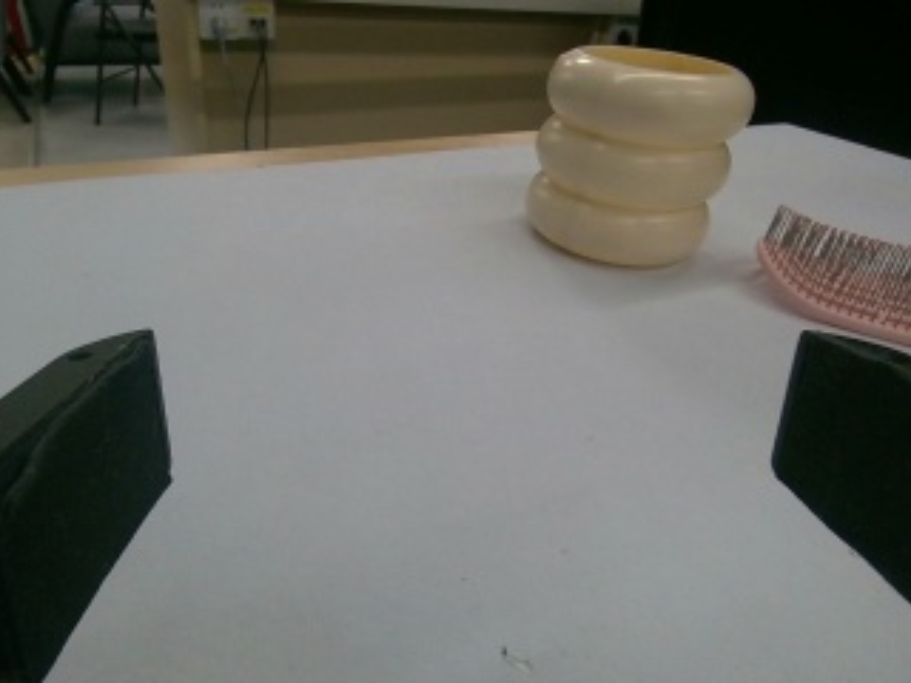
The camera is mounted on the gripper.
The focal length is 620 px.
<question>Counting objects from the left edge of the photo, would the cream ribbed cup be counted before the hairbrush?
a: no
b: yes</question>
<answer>b</answer>
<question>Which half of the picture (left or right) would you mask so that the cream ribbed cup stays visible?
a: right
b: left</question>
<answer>b</answer>
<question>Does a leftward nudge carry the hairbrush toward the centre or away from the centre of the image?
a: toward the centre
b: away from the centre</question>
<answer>a</answer>
